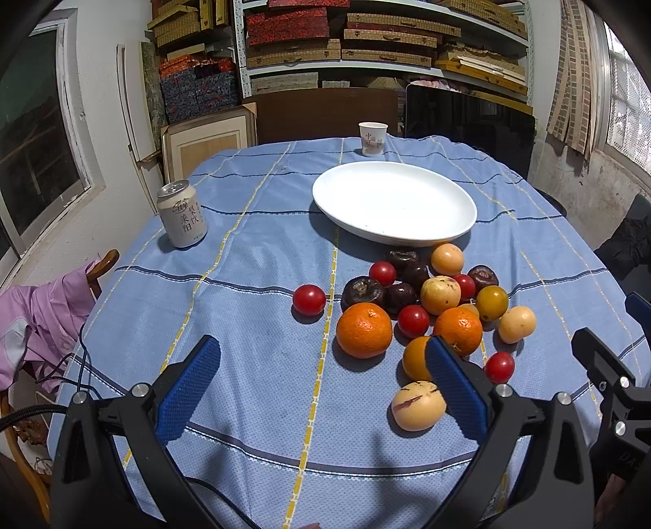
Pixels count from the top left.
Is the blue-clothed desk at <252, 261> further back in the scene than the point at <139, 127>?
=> No
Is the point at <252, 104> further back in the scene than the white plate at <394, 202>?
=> Yes
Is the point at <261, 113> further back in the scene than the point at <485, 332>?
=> Yes
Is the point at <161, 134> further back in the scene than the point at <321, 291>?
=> Yes
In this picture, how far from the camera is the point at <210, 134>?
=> 122.1 centimeters
